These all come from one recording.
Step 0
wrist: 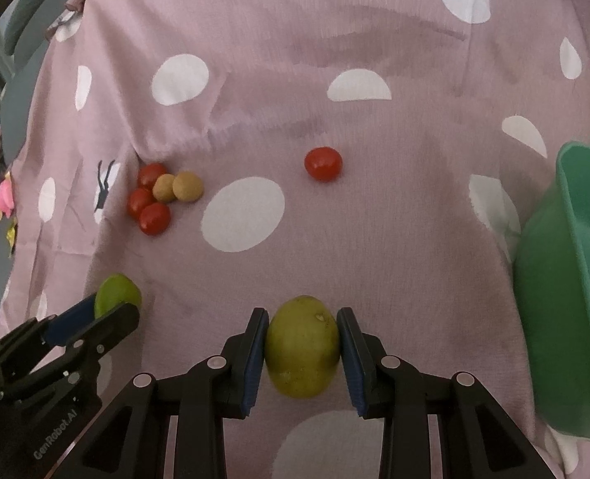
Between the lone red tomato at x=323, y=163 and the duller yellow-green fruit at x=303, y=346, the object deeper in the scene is the lone red tomato.
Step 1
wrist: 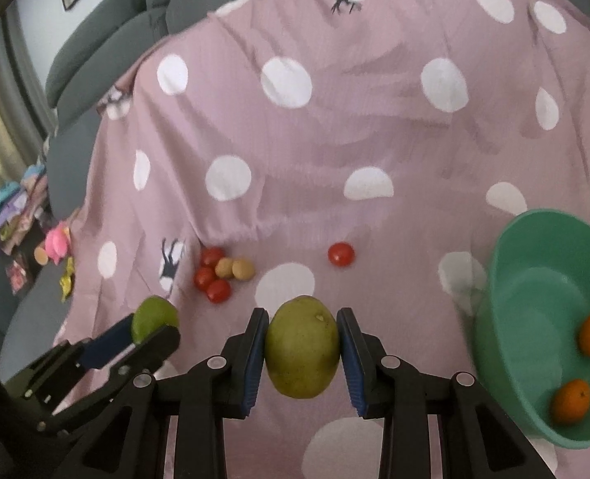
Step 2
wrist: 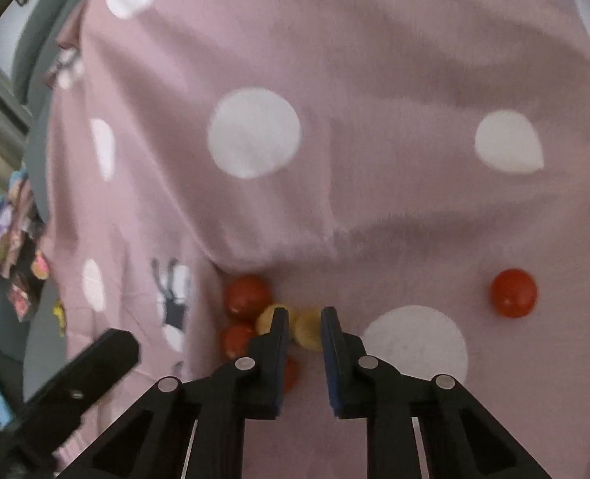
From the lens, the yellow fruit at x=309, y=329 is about 130 millimetres away.
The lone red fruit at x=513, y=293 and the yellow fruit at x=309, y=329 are 113 millimetres apart.
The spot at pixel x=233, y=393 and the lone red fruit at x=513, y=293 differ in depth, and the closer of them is the spot at pixel x=233, y=393.
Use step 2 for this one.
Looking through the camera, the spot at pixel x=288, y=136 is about 169 millimetres away.
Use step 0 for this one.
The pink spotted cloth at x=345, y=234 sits 165 millimetres from the camera.
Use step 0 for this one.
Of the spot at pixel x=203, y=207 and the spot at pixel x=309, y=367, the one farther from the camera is the spot at pixel x=203, y=207.
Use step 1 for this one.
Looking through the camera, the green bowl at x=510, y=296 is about 175 millimetres away.
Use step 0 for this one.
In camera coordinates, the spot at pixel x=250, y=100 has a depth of 221 millimetres.
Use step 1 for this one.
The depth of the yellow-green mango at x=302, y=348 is 92 millimetres.
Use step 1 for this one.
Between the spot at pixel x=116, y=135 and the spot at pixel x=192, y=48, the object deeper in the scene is the spot at pixel x=116, y=135.
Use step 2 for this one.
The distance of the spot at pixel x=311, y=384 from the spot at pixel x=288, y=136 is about 163 millimetres.
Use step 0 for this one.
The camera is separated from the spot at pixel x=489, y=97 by 194 millimetres.
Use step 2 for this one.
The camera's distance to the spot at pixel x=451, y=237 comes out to 129 millimetres.
